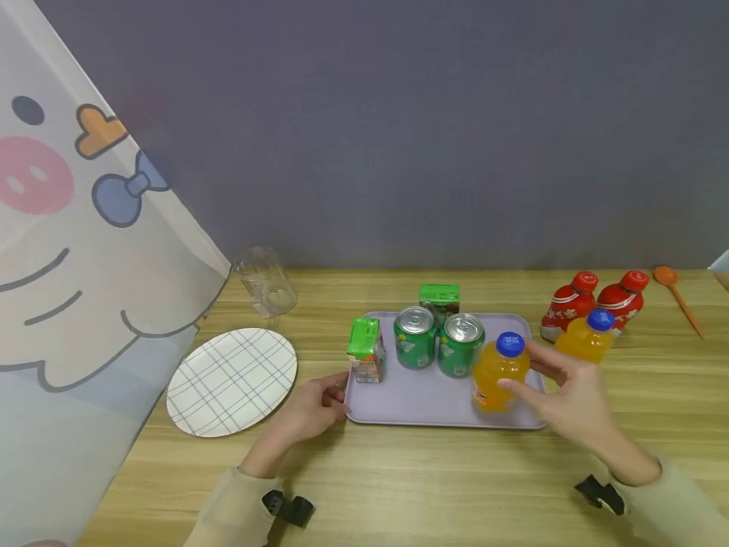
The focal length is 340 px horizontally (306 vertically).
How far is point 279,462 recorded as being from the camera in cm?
41.1

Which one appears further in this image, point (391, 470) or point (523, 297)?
point (523, 297)

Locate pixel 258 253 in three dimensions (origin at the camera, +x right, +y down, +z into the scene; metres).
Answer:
(-0.185, -0.039, 0.629)

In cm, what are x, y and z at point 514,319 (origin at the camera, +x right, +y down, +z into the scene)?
(26.9, 9.2, 59.0)

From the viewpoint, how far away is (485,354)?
400mm

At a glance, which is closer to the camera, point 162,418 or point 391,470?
point 391,470

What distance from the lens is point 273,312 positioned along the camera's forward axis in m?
0.655

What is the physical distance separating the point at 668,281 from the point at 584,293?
0.303 metres

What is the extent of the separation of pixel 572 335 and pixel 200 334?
0.620 meters

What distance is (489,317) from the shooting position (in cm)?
60.8

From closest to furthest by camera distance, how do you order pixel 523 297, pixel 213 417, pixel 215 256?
pixel 213 417 → pixel 523 297 → pixel 215 256

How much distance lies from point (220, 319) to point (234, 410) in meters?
0.207

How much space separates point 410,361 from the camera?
0.536 m

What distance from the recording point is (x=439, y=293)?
532 mm

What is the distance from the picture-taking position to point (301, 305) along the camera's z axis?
2.273 feet

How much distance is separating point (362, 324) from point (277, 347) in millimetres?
191

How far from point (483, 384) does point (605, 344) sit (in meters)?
0.179

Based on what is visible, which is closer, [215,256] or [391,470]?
[391,470]

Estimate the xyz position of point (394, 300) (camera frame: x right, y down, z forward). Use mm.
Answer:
(60, 59, 669)

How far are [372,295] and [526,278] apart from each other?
1.042 feet

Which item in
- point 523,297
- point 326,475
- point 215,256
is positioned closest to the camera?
point 326,475

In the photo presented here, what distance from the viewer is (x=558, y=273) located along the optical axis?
2.212ft

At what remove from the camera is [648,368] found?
1.652ft
